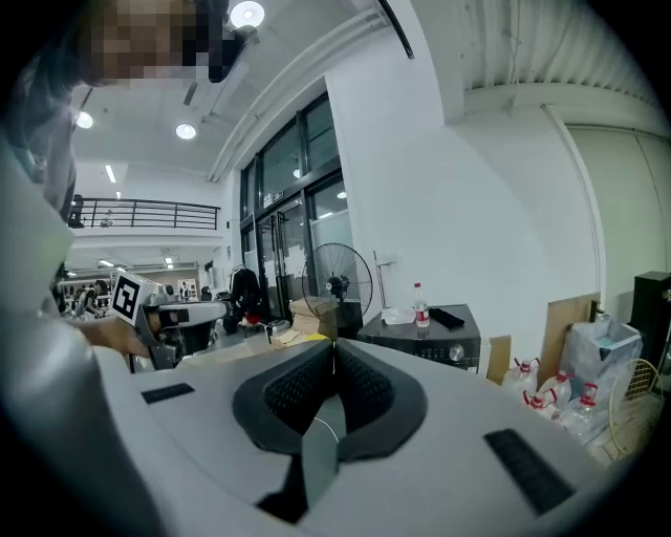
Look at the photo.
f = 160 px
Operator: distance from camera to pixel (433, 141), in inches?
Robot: Its depth is about 42.3 inches.
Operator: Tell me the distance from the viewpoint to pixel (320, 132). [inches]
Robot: The depth is 93.4 inches.
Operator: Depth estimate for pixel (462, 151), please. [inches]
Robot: Looks like 37.4 inches.
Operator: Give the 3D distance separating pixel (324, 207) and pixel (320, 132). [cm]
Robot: Somewhere around 150.0 centimeters.
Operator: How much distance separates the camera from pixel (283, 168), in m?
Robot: Its depth is about 2.978 meters.
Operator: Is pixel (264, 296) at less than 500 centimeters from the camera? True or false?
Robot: true
